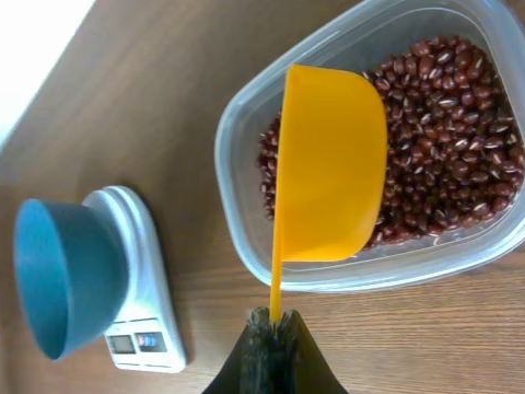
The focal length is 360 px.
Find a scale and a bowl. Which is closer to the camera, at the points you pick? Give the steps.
Scale: at (142, 335), depth ≈ 40.0 cm
Bowl: at (71, 275), depth ≈ 31.5 cm
Depths: 31.5 < 40.0
Closer: bowl
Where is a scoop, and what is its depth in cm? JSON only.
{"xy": [331, 159], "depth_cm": 10.4}
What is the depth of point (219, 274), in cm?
33.8
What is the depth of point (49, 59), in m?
0.577
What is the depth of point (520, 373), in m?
0.184
